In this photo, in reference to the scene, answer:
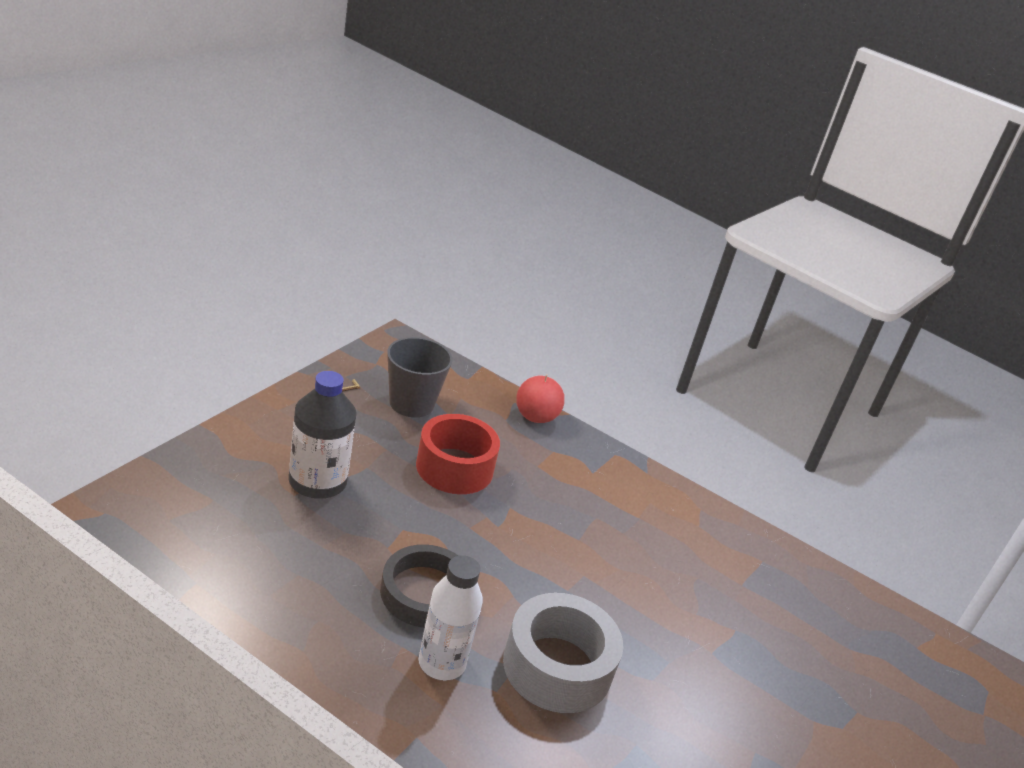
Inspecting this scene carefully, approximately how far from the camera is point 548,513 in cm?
125.1

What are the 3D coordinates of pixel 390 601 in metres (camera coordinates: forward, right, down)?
(1.070, -0.125, 0.223)

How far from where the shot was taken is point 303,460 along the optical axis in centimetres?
116.7

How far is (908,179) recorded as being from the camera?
8.234 feet

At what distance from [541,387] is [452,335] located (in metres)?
1.34

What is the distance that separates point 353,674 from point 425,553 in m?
0.17

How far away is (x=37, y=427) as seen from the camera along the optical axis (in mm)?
2104

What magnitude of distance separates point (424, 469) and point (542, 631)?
0.27 metres

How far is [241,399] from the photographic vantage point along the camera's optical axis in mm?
2305

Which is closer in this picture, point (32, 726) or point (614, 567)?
point (32, 726)

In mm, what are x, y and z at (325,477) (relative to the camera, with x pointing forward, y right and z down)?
(1178, -211, 106)

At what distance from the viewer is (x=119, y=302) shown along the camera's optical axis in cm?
252.0

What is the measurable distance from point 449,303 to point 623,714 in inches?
74.47

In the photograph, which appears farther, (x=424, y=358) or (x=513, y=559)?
(x=424, y=358)

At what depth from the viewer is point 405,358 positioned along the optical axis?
1.37m

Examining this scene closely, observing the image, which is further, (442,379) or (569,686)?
(442,379)

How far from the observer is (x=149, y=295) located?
2.57 m
